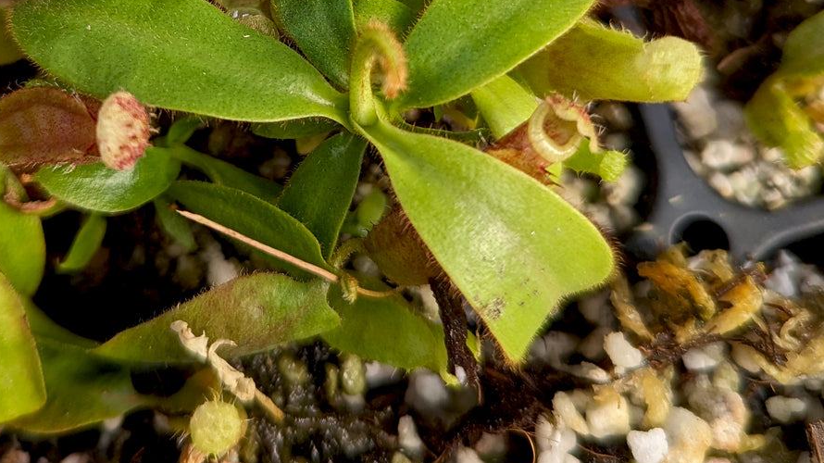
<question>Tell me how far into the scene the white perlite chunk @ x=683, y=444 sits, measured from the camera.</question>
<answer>10.1 cm</answer>
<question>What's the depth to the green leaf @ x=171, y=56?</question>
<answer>9.4 cm</answer>
